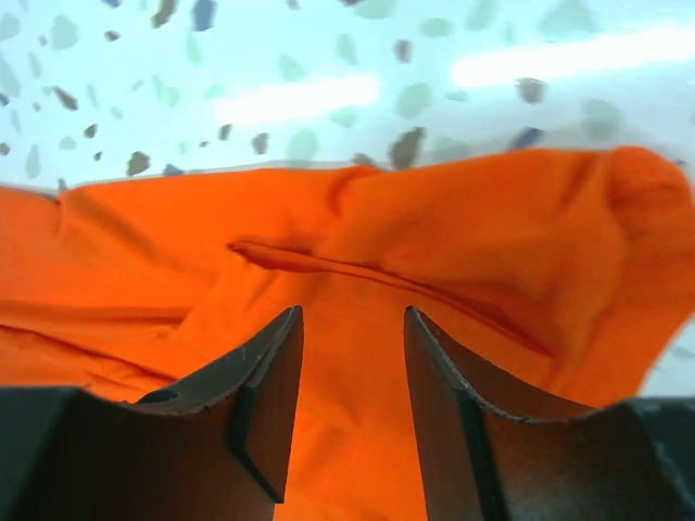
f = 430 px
Which one is deeper in the image, the surface at (134, 381) or the surface at (250, 490)? Answer in a sentence. Answer: Given the surface at (250, 490) and the surface at (134, 381), the farther one from the lens is the surface at (134, 381).
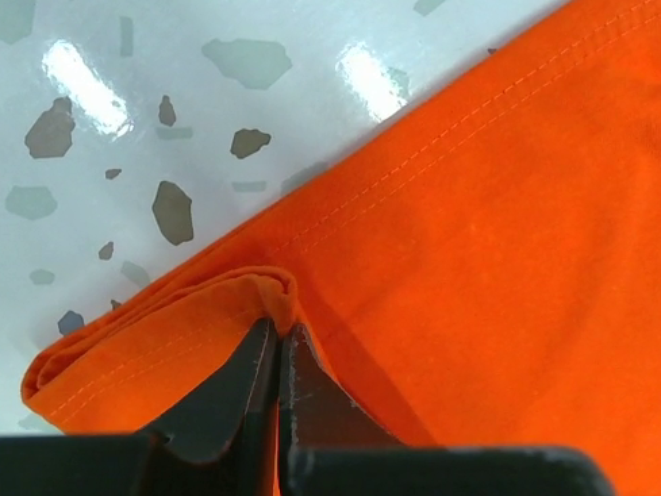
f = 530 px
Which one is deeper in the image, the surface at (137, 256) or the surface at (630, 395)? Answer in a sentence. Answer: Given the surface at (630, 395) and the surface at (137, 256), the farther one from the lens is the surface at (630, 395).
